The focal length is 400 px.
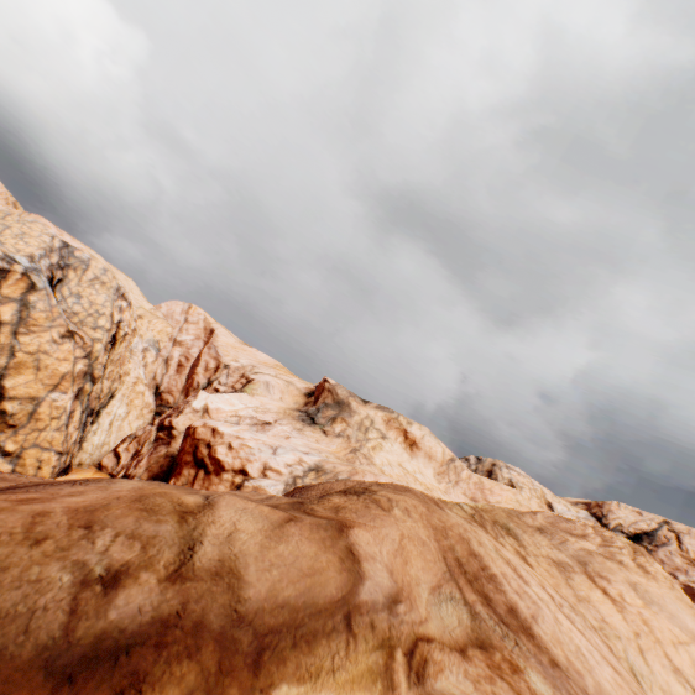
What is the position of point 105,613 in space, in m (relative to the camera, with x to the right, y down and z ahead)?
(-1.97, 2.18, 3.06)

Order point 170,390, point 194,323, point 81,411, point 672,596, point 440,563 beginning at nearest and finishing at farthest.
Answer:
point 440,563, point 672,596, point 81,411, point 170,390, point 194,323

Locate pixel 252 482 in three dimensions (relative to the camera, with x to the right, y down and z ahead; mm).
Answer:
(-5772, 8333, 23451)

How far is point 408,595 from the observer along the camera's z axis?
4.59 meters

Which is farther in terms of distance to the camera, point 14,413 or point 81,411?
point 81,411

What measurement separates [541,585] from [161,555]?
6662 millimetres

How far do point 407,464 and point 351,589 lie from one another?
108 ft

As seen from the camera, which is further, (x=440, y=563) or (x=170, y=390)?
(x=170, y=390)

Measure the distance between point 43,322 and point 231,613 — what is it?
29.1 m

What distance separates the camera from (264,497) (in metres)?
6.83

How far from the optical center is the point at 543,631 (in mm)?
5433

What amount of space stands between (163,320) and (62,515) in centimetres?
4750

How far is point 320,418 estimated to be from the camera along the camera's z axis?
3707 cm

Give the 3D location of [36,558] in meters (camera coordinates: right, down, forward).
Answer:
(-2.86, 1.95, 3.46)

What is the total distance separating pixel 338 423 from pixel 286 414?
16.9 feet

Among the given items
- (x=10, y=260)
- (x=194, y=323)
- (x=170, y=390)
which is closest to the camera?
(x=10, y=260)

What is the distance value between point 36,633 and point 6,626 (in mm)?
229

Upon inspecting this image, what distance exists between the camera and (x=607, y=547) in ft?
32.5

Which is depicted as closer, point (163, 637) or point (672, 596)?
point (163, 637)

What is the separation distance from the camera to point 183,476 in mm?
25898

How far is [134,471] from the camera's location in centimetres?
2874

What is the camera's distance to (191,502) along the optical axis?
15.9ft

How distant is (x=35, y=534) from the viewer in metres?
3.66
